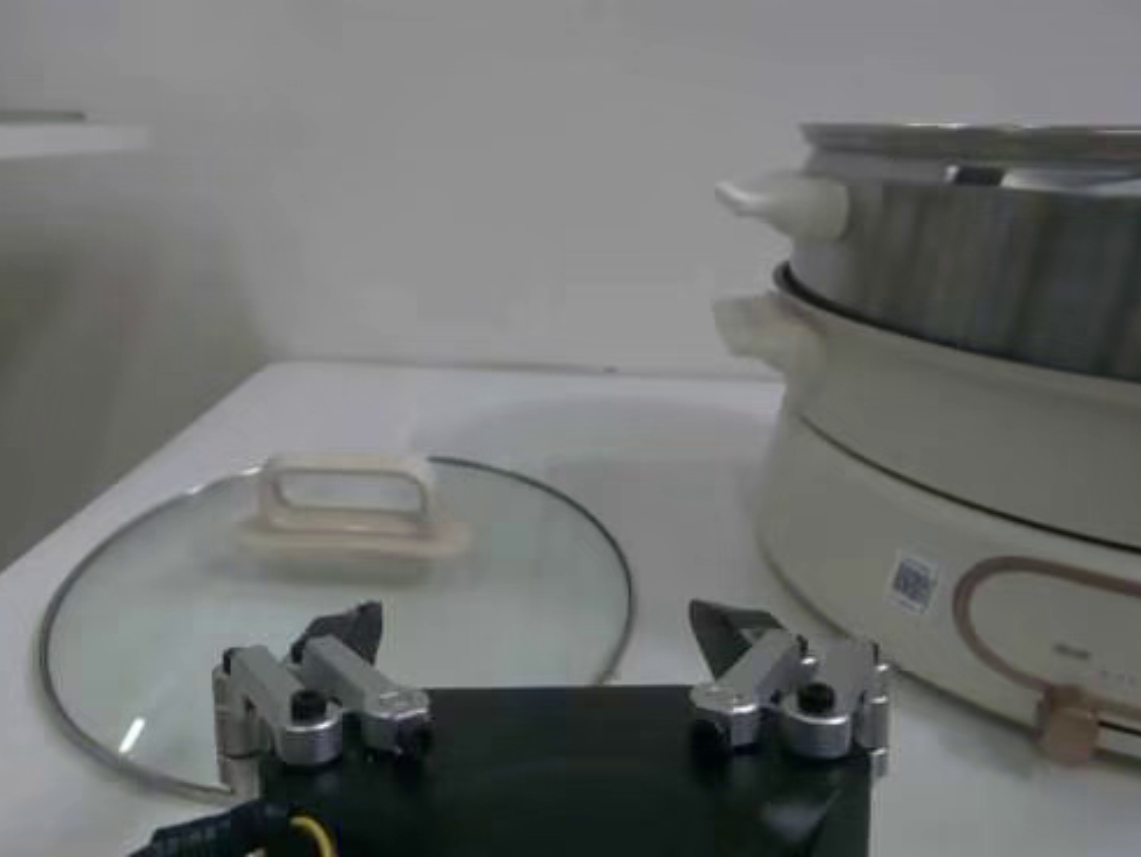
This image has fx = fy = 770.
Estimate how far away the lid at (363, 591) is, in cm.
38.0
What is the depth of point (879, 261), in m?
0.299
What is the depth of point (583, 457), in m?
0.542
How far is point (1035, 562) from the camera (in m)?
0.272
